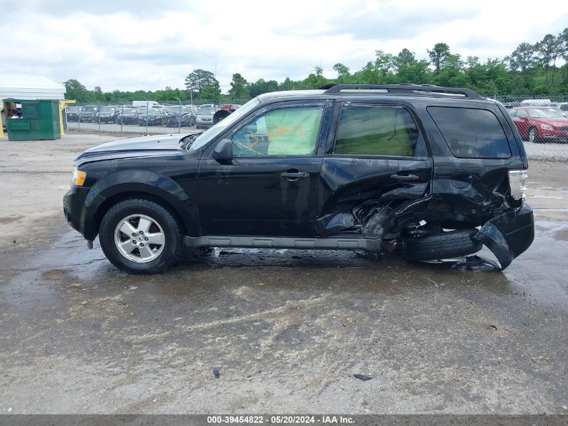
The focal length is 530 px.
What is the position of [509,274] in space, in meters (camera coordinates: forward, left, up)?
(5.59, -2.40, -0.65)

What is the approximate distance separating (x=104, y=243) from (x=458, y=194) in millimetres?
3556

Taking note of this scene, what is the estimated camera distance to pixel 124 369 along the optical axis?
356 centimetres

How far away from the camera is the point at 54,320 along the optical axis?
4.30m

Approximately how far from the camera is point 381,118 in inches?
208

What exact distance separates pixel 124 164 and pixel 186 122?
26.3m

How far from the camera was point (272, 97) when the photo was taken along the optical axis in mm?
5430

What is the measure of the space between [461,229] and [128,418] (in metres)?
3.83

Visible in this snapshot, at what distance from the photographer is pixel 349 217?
5.27 metres

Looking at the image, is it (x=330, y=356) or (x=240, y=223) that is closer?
(x=330, y=356)

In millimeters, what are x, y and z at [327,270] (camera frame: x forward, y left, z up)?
(5590, -464, -614)

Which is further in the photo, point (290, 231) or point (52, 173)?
point (52, 173)

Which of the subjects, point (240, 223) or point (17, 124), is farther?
point (17, 124)

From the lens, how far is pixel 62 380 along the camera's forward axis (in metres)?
3.42

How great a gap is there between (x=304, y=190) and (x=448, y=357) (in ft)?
6.85

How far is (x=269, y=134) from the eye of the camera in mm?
5238

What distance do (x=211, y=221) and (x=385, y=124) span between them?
1.99 meters

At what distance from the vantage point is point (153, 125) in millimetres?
32688

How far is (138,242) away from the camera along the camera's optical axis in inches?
207

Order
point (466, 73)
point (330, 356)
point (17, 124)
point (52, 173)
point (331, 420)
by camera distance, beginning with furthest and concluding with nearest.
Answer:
1. point (466, 73)
2. point (17, 124)
3. point (52, 173)
4. point (330, 356)
5. point (331, 420)

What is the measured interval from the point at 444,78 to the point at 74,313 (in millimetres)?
35499

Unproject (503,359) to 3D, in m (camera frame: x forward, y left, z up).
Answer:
(3.78, -1.58, -1.05)

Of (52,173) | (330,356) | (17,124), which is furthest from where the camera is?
(17,124)
